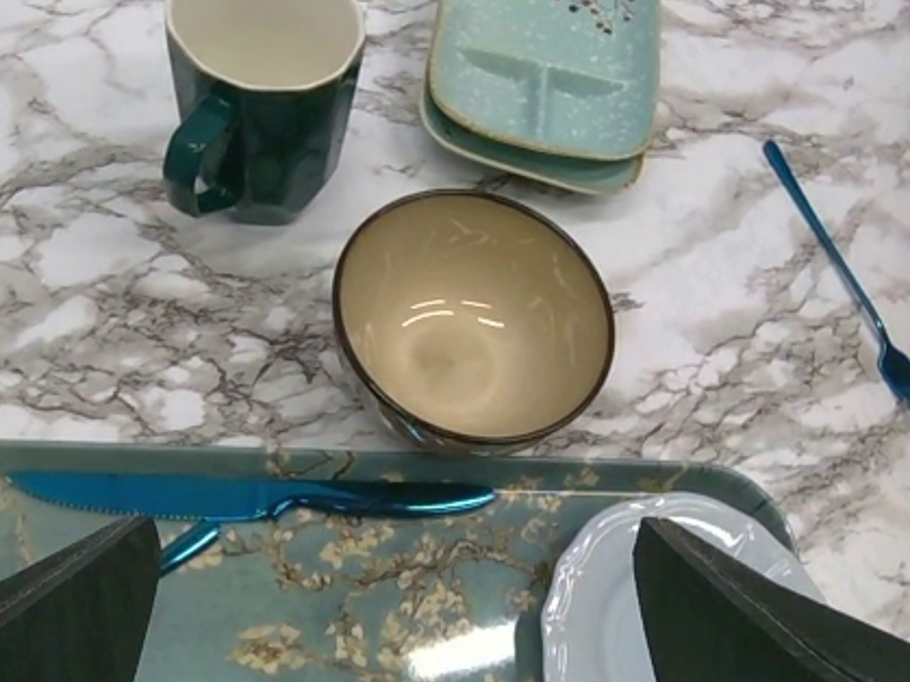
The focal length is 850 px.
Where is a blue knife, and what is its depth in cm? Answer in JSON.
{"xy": [161, 496], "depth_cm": 37.5}
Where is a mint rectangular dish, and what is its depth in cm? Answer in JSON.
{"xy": [544, 53], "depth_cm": 51.0}
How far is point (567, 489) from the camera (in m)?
0.419
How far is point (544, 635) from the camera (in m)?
0.366
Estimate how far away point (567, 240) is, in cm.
40.4
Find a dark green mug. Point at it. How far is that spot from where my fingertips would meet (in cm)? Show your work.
Where the fingertips would meet: pixel (395, 539), depth ≈ 14.9 cm
Dark green mug: pixel (263, 24), depth ≈ 36.2 cm
Forward = object depth - fingertip depth = 36.2 - 14.9 = 21.3 cm
Right of the fingertips ≈ -6.6 cm
Down from the fingertips ≈ -19.3 cm
Distance = √(forward² + right² + down²) = √(21.3² + (-6.6)² + (-19.3)²) = 29.5 cm
